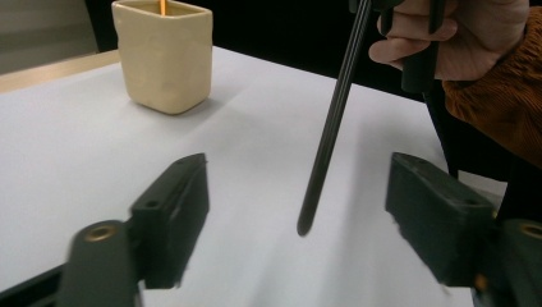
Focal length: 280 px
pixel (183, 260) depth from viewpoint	0.073m.
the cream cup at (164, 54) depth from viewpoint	0.280m.
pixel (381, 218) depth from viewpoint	0.242m.
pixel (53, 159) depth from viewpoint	0.240m.
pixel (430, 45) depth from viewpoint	0.215m.
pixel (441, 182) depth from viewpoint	0.082m.
